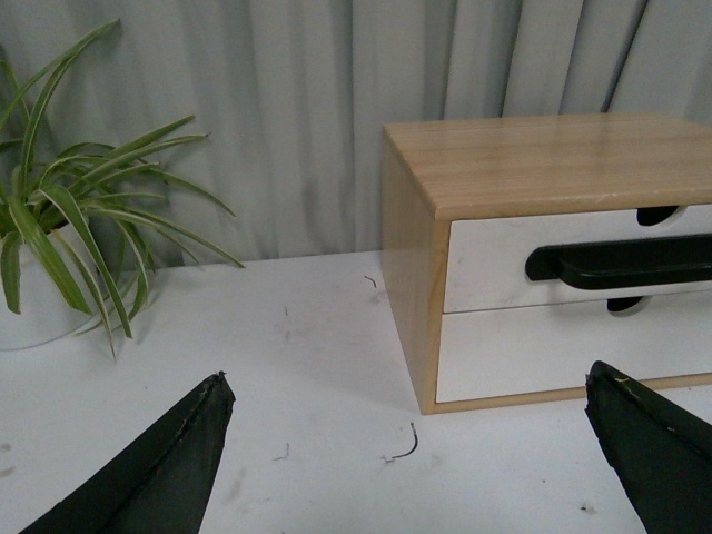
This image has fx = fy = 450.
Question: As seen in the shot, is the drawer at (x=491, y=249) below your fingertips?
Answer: No.

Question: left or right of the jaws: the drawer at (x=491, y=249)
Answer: Right.

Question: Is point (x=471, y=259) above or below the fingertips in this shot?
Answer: Above.

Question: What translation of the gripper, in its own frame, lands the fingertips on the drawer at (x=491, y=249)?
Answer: Right by 0.089 m, down by 0.076 m, forward by 0.208 m.

